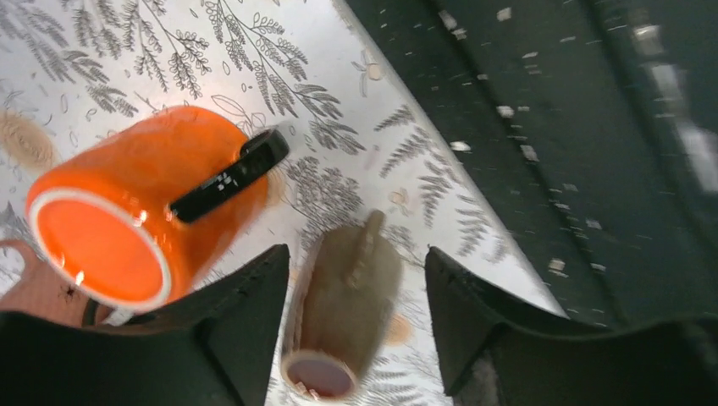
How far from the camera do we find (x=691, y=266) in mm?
201

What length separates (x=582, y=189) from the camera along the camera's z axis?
0.626 ft

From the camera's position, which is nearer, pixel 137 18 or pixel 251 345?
pixel 251 345

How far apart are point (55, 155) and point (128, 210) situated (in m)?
0.165

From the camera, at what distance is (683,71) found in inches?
6.02

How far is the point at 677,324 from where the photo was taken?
0.110 feet

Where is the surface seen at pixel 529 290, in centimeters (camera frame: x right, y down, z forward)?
(10.9, 5.4, 23.4)

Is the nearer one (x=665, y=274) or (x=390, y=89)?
(x=390, y=89)

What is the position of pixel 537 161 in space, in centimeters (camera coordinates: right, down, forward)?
(9.2, -2.4, 18.8)

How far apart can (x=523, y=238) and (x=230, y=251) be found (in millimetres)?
202

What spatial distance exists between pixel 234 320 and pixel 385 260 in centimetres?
14.4

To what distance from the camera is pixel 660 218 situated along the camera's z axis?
0.191m

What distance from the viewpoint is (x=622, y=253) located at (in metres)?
0.206

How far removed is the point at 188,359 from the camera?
0.202 feet

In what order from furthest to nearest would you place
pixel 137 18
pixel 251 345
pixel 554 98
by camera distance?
pixel 137 18, pixel 554 98, pixel 251 345

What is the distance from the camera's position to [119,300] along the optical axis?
18.1 centimetres

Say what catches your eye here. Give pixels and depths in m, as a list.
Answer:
- small brown mug [343, 296]: 0.192 m
- orange mug [144, 211]: 0.149 m

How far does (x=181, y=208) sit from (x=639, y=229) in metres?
0.232
